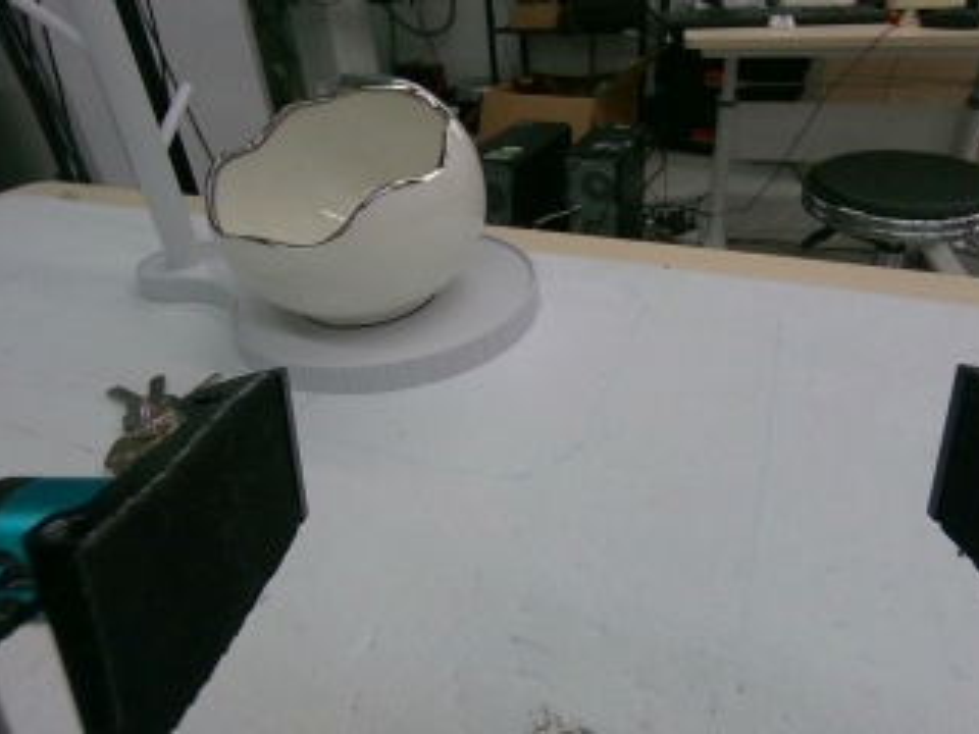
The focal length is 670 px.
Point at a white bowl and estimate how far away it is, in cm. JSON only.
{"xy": [383, 163], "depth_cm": 36.6}
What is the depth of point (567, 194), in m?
1.87
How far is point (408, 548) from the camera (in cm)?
23.3
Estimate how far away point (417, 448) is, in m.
0.28
